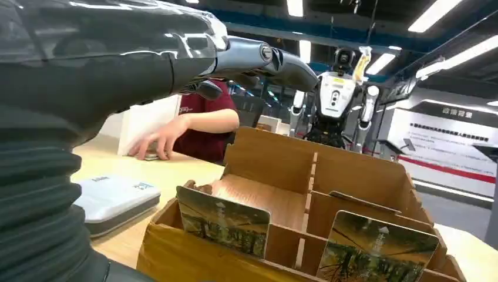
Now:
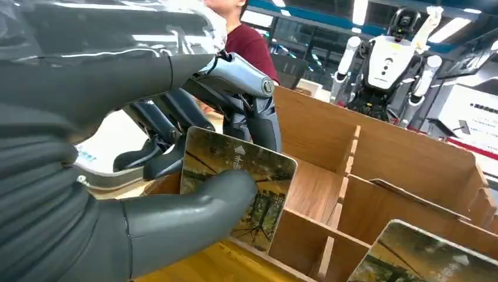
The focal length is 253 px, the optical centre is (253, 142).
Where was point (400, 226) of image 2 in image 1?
[343, 213]
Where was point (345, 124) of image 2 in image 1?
[304, 153]
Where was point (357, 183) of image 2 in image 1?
[318, 197]
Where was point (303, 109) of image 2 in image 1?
[268, 144]
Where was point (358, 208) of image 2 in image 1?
[322, 217]
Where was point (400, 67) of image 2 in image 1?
[346, 98]
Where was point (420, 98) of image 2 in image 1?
[367, 123]
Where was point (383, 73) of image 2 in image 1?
[333, 104]
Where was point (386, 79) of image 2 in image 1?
[337, 109]
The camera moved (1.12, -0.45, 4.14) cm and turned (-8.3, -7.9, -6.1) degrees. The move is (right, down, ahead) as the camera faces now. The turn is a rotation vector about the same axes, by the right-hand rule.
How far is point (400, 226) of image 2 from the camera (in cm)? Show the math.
Same point in image 1: (343, 213)
Lens distortion: small
Without the rotation = (343, 213) rotated by (8.3, 7.9, 6.1) degrees = (374, 189)
Disparity in y = 189 − 226 = -37 px
Pixels from centre = 189 − 142 = 47 px
Depth = (focal length × move down − pixels from centre × move ahead) ÷ disparity = (253 × (-0.45) − 47 × 4.14) ÷ (-37) = (-113.85 − 194.58) ÷ (-37) = -308.43 ÷ (-37) = 8.3 cm
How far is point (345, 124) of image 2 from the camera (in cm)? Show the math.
Same point in image 1: (304, 153)
Lens distortion: small
Without the rotation = (304, 153) rotated by (8.3, 7.9, 6.1) degrees = (342, 123)
Disparity in x = 342 − 345 = -3 px, too small to triangulate
Depth by eye ≈ 23.1 cm
